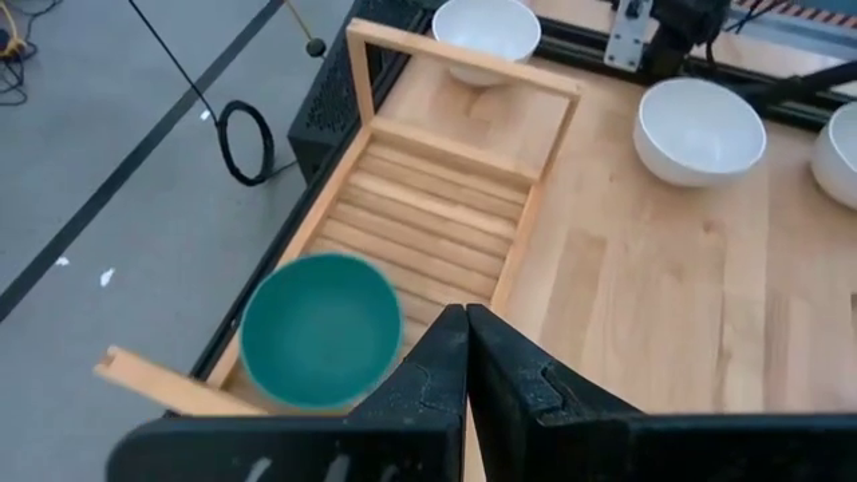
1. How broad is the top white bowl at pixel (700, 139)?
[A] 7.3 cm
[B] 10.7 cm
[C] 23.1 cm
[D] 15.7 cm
[D]
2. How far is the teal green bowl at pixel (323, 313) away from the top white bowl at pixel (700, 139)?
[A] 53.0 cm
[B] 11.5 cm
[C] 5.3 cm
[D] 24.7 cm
[A]
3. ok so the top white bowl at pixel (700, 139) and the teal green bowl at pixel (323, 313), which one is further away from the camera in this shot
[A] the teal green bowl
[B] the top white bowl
[B]
